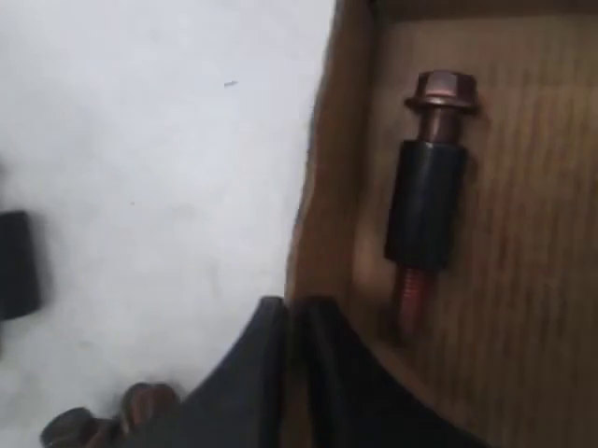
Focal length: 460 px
Input: How distant is the surface at <384, 267> from the surface at <427, 170>, in mm? Tell me briefly.
Output: The distance is about 34 mm.
Input: What's the camera's distance to the surface at <190, 285>, in mm? Tell me briefly.
Output: Looks like 152 mm.
Input: Along the viewing direction, how far away is the surface at <376, 243>, in mm? Tell me briefly.
Output: The camera is 142 mm from the surface at <376, 243>.
Input: Find the distance between the surface at <48, 112> and the camera. [mm] Tell me briefly.
Output: Roughly 156 mm.
Input: Not the pixel distance, the real one: how far is the surface at <190, 285> from the surface at <376, 243>, in mm? Tell me briefly.
Output: About 63 mm, straight-line.
Input: Could you work out the distance between the surface at <48, 112> and the surface at <7, 256>, in mm? Tell me briefly.
Output: It's about 49 mm.
Input: i need the depth for the surface at <392, 20>
[mm] Tell me briefly.
Output: Approximately 141 mm.
Input: The surface at <384, 267>: more than 62 mm from the lens or not?
Output: yep
